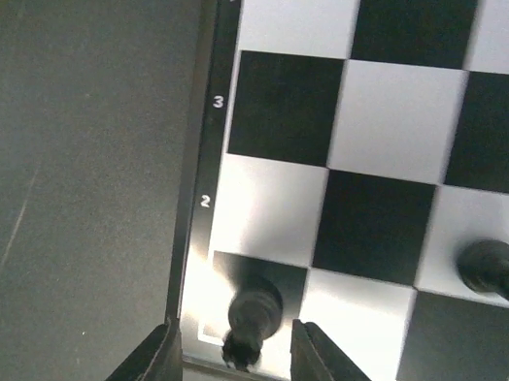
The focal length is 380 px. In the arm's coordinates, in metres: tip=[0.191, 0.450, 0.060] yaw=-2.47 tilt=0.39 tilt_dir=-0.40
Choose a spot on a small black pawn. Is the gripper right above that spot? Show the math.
Small black pawn: at (255, 310)
Spot straight below the gripper: (244, 323)
Offset right in the image ≈ 0.002 m
Offset up in the image ≈ -0.001 m
Image right, in the arm's axes = (cos(yaw), sin(yaw)) = (cos(-2.47), sin(-2.47)) = (-0.783, -0.622)
Image up, in the arm's axes = (-sin(yaw), cos(yaw)) = (0.622, -0.783)
Move = offset right × image right + offset up × image up = 0.002 × (-0.783, -0.622) + (-0.001) × (0.622, -0.783) = (-0.002, 0.000) m
New position = tip + move = (0.191, 0.450) + (-0.002, 0.000) = (0.189, 0.450) m
Distance to move = √((-0.002)² + 0.000²) = 0.002 m
Lined up (within 0.02 m)? 0.002 < 0.02, so yes
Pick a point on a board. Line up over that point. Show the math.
Board: at (366, 122)
Spot straight below the gripper: (244, 323)
Offset right in the image ≈ 0.033 m
Offset up in the image ≈ 0.056 m
Image right, in the arm's axes = (cos(yaw), sin(yaw)) = (cos(-2.47), sin(-2.47)) = (-0.783, -0.622)
Image up, in the arm's axes = (-sin(yaw), cos(yaw)) = (0.622, -0.783)
Move = offset right × image right + offset up × image up = 0.033 × (-0.783, -0.622) + 0.056 × (0.622, -0.783) = (0.009, -0.064) m
New position = tip + move = (0.191, 0.450) + (0.009, -0.064) = (0.200, 0.386) m
Distance to move = √(0.009² + (-0.064)²) = 0.065 m
Lined up to begin with (within 0.02 m)? 0.065 ≥ 0.02, so no
